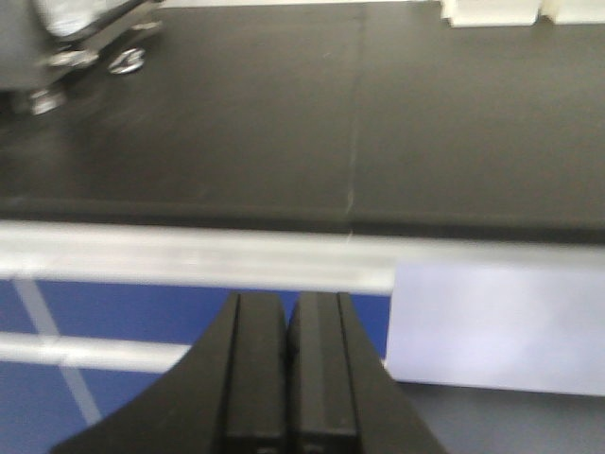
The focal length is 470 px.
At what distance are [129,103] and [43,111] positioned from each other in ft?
0.33

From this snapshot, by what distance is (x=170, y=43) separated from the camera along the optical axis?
793 millimetres

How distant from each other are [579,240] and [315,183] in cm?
22.1

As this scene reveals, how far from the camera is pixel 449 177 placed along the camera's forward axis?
1.386ft

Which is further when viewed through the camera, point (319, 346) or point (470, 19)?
point (470, 19)

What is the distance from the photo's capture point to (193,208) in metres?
0.41

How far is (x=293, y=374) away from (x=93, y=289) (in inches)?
19.58

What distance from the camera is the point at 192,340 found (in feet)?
1.83

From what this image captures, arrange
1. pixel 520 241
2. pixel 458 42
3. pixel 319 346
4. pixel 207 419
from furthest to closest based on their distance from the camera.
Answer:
pixel 458 42
pixel 520 241
pixel 319 346
pixel 207 419

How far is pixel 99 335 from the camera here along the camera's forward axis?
587 millimetres

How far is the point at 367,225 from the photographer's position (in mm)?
391

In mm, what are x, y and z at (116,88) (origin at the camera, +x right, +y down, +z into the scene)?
(-238, -161, 640)

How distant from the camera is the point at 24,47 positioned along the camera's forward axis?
1.779 ft

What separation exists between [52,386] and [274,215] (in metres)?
0.49

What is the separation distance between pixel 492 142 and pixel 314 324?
1.394ft

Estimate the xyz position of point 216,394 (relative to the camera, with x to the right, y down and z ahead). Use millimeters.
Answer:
(-12, 30, 75)

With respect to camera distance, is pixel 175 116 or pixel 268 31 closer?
pixel 175 116

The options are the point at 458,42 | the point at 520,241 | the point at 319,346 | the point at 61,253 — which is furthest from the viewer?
the point at 458,42

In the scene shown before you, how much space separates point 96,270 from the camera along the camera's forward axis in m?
0.49

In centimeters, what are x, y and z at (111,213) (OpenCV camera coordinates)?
(-16.3, 0.6, 42.3)

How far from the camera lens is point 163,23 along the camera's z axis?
901 mm

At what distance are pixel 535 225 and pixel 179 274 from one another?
1.088 ft

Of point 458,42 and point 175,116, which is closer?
point 175,116
